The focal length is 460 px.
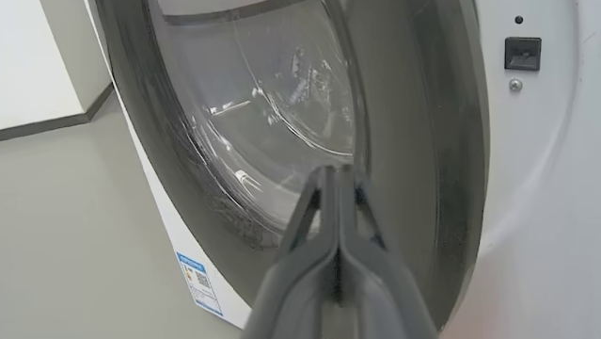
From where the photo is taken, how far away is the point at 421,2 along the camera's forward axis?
0.547ft

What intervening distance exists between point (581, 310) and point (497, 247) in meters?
0.075

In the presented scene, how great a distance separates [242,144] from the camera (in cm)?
53.4

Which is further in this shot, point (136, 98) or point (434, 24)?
point (136, 98)

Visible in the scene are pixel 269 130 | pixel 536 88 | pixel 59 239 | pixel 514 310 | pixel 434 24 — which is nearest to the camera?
pixel 434 24

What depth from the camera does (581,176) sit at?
29.5cm

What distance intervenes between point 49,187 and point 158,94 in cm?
114.4

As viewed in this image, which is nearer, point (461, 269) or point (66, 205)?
point (461, 269)

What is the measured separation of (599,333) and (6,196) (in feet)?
5.235

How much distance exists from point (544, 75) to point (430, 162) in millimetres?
156

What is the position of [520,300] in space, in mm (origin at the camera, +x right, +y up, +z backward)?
(180, -108, -376)

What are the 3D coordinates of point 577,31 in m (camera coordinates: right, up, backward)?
(0.163, 0.081, -0.259)

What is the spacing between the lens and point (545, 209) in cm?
32.2

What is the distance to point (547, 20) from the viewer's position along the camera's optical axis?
27.8 centimetres

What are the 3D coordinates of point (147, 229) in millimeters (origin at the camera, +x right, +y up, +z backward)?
(-369, -143, -1143)

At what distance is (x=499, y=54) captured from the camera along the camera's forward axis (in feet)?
1.009

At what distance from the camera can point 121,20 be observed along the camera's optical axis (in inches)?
18.78

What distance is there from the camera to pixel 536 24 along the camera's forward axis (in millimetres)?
284

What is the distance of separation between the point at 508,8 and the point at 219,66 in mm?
313

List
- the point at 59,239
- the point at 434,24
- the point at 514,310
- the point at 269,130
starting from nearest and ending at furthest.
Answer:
the point at 434,24 < the point at 514,310 < the point at 269,130 < the point at 59,239

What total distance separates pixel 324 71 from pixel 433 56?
0.882ft

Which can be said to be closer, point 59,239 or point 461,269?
point 461,269

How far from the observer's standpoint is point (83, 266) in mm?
1056
